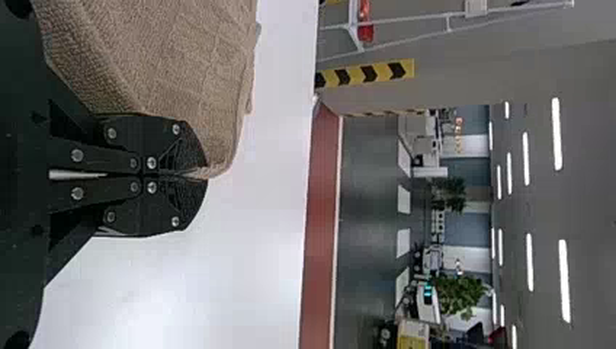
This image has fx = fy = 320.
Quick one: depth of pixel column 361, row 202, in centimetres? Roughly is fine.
I'd say 390 cm.
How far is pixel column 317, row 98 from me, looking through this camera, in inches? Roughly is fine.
Maybe 87 in.
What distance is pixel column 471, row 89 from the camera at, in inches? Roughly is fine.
Around 89 in.
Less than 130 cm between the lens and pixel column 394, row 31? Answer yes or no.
no
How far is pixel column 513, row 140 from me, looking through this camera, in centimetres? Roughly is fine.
I'd say 903 cm.
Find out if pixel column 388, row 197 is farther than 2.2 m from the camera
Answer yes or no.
yes
